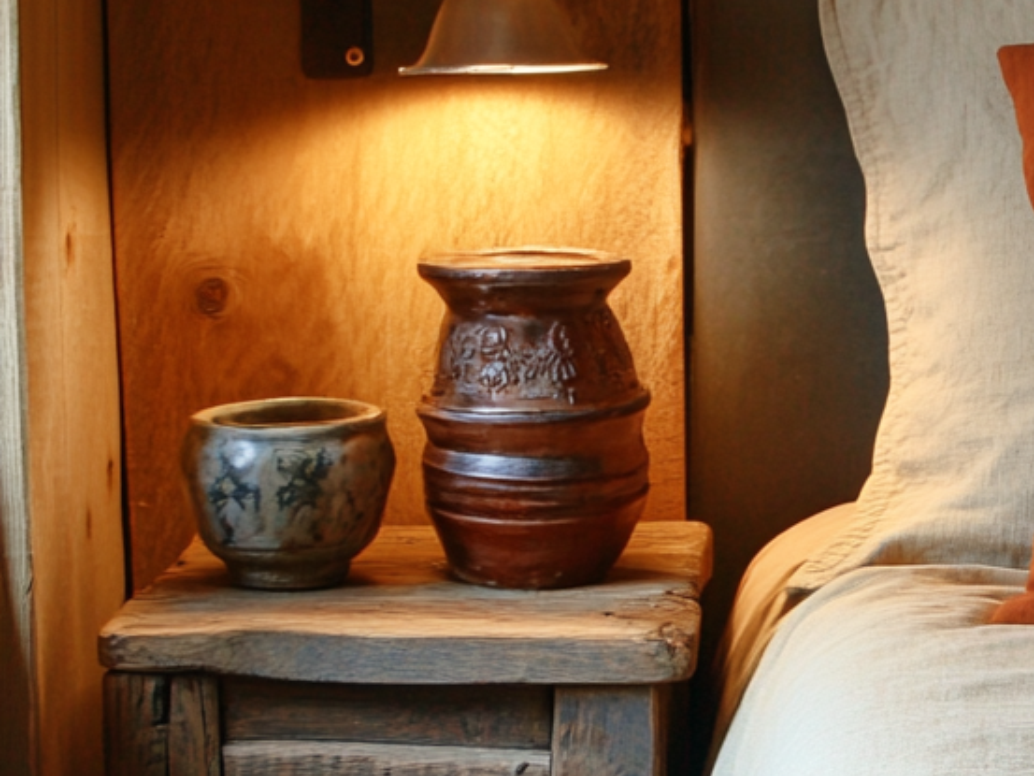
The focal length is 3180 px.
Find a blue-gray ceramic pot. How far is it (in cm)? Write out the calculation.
Position in the image: (287, 485)
Edge pixels: (191, 500), (393, 468)
Size in pixels = √((393 − 191)² + (500 − 468)²) = 205 px
True size ≈ 15.2 cm
Distance from the camera = focal length × true size ÷ size in pixels = 3180 × 15.2 ÷ 205 = 235.8 cm
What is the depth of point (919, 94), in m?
2.493
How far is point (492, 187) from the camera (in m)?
2.673
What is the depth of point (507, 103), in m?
2.660
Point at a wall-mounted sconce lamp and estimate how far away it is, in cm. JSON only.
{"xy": [470, 2], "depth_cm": 244.4}
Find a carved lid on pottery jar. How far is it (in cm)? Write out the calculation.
Position in the image: (520, 272)
Edge pixels: (425, 277), (631, 266)
Size in pixels = √((631 − 425)² + (277 − 266)²) = 206 px
True size ≈ 15.7 cm
Distance from the camera = focal length × true size ÷ size in pixels = 3180 × 15.7 ÷ 206 = 242.4 cm
